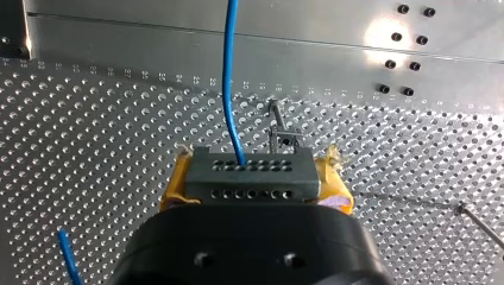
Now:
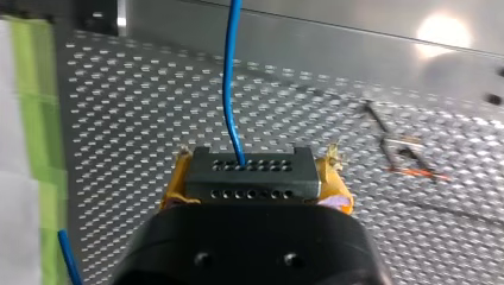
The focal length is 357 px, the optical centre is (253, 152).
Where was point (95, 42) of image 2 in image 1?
[6, 66]
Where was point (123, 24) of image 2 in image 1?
[32, 47]
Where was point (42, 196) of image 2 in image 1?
out of view
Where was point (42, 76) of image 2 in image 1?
out of view
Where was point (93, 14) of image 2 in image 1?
[2, 41]
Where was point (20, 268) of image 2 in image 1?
out of view
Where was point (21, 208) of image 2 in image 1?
out of view
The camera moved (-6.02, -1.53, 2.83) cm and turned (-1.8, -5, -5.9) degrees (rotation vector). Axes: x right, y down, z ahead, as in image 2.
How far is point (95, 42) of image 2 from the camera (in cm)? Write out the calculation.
Match in image 1: (6, 66)
Lens distortion: small
With the camera's turn undone = (6, 66) rotated by (1.8, 5, 5.9) degrees = (58, 37)
Shift in x = 58 − 95 = -37 px
Pixels from centre = 58 − 253 = -195 px
Depth = (focal length × move right − pixels from centre × move ahead) / shift = (357 × (-6.02) − (-195) × 2.83) / (-37) = (-2149.14 − (-551.85)) / (-37) = -1597.29 / (-37) = 43.2 cm
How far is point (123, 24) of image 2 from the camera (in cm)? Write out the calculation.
Match in image 1: (32, 47)
Lens distortion: small
With the camera's turn undone = (32, 47) rotated by (1.8, 5, 5.9) degrees = (83, 20)
Shift in x = 83 − 123 = -40 px
Pixels from centre = 83 − 253 = -170 px
Depth = (focal length × move right − pixels from centre × move ahead) / shift = (357 × (-6.02) − (-170) × 2.83) / (-40) = (-2149.14 − (-481.1)) / (-40) = -1668.04 / (-40) = 41.7 cm
